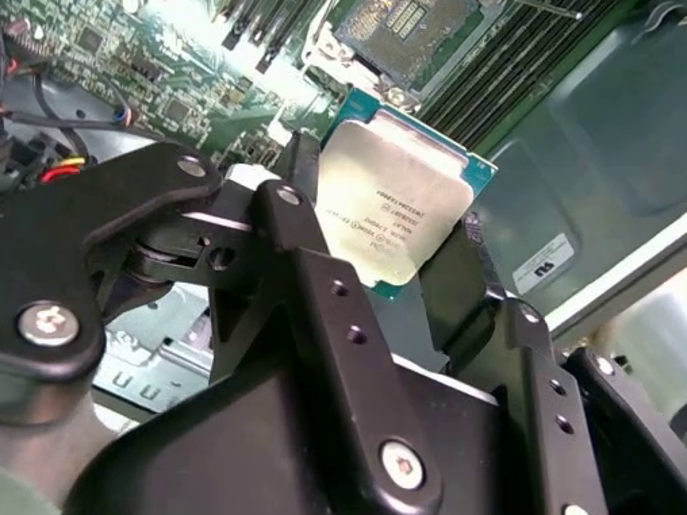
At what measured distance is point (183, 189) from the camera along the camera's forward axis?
0.312ft

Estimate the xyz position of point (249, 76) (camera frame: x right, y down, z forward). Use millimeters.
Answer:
(-53, -103, 298)

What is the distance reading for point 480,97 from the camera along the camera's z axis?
301 mm

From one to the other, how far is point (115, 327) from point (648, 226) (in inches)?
10.62

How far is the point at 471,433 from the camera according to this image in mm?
85

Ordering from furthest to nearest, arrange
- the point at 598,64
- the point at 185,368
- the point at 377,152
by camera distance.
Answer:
the point at 185,368, the point at 598,64, the point at 377,152

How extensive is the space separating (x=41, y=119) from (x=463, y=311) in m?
0.272

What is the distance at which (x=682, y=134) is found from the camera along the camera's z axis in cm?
20.5

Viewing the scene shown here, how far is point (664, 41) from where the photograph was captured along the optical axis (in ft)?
0.807

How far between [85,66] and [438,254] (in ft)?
0.814

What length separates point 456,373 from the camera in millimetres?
124

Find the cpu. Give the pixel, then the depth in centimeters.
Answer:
(396, 211), 14.6 centimeters

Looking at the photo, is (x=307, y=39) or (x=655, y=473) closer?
(x=655, y=473)

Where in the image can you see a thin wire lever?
(552, 10)

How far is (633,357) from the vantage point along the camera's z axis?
387 mm

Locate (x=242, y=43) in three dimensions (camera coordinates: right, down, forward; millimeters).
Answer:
(-55, -117, 286)

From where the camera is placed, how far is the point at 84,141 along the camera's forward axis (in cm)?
33.9

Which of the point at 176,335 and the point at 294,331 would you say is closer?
the point at 294,331

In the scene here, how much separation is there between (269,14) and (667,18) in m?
0.196
